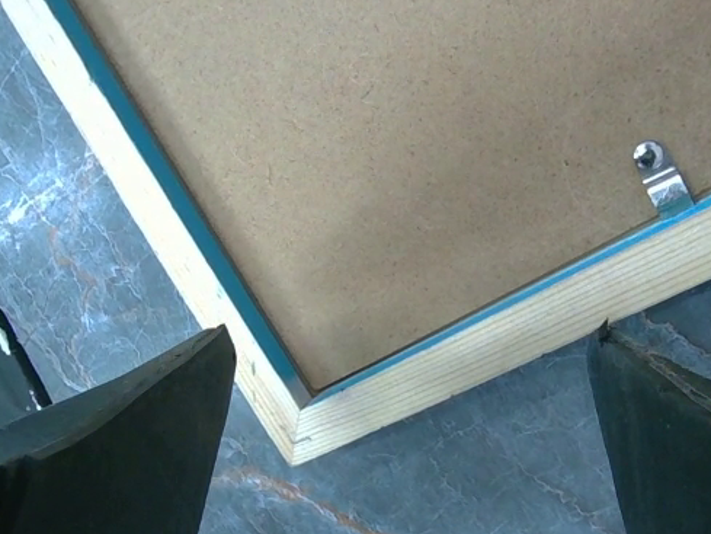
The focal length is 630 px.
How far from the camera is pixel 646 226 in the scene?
0.458 ft

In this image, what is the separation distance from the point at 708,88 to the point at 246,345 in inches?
5.45

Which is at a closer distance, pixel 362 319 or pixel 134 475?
pixel 134 475

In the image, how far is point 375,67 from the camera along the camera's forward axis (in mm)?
157

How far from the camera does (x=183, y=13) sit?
0.570 ft

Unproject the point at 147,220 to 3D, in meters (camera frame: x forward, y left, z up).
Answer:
(0.192, 0.061, 0.014)

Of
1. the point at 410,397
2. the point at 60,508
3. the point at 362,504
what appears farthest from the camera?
the point at 362,504

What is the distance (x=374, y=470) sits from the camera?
20.0 centimetres

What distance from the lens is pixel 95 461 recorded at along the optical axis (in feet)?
0.293

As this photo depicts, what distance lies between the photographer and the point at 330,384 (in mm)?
188

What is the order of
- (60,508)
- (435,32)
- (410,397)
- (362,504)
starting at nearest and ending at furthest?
(60,508)
(435,32)
(410,397)
(362,504)

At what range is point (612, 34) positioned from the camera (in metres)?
0.133

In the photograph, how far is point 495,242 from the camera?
15.6 centimetres

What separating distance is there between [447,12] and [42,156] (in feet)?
0.486

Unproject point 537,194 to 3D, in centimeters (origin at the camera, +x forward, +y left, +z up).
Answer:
(14.8, -4.4, 1.8)

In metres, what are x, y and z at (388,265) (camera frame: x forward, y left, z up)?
(0.170, -0.010, 0.000)

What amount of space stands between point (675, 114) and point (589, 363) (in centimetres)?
6.0

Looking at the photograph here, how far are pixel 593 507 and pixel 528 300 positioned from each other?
69mm

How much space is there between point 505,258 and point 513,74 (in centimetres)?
4.4

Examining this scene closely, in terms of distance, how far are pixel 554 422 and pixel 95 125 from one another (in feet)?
0.517

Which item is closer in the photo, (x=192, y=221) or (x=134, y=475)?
(x=134, y=475)

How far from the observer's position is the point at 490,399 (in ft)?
0.585

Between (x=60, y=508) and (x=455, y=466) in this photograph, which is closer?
(x=60, y=508)
